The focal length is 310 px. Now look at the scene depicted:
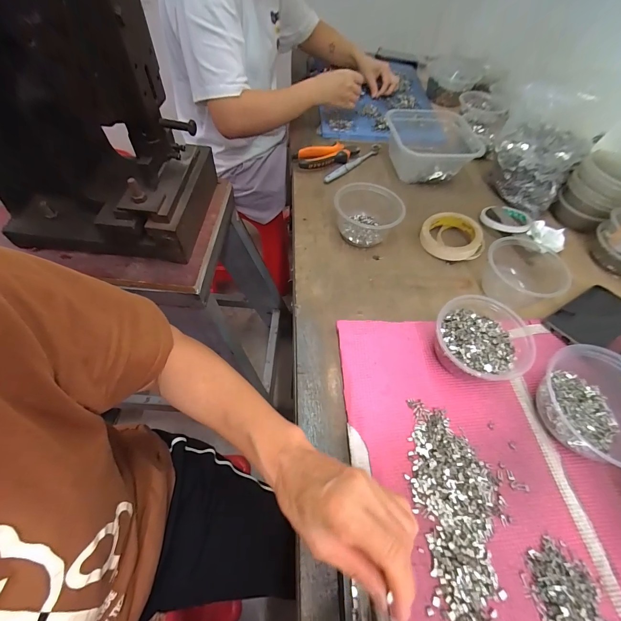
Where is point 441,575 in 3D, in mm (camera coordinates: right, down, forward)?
(121, 246, 285)

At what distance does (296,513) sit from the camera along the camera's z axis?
0.782 feet

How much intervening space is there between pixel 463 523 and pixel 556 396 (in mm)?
191

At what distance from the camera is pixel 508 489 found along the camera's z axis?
1.081 feet

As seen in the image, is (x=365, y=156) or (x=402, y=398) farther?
(x=365, y=156)

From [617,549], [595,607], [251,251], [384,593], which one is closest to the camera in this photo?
[384,593]

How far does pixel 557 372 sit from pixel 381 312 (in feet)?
0.756

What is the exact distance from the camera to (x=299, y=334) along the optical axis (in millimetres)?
435

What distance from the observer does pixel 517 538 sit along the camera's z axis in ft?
1.005

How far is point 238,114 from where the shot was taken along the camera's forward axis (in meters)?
0.644

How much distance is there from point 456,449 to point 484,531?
7.5cm

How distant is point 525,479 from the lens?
336 millimetres

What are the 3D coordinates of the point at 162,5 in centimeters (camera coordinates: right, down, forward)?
(-29.8, -61.4, 61.8)

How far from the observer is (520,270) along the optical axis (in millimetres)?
527

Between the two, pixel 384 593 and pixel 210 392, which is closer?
pixel 384 593

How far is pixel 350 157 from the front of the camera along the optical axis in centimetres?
66.1

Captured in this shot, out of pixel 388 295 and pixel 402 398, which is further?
pixel 388 295

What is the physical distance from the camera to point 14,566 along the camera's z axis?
0.645ft

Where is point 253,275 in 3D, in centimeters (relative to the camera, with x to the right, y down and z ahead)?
(-16.4, -10.2, 89.0)

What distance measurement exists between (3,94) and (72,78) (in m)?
0.099

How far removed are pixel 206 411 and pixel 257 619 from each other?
82.7cm

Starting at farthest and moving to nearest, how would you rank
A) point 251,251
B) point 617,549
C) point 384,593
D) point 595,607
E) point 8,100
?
1. point 251,251
2. point 8,100
3. point 617,549
4. point 595,607
5. point 384,593

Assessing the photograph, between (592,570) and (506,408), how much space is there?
0.513 ft
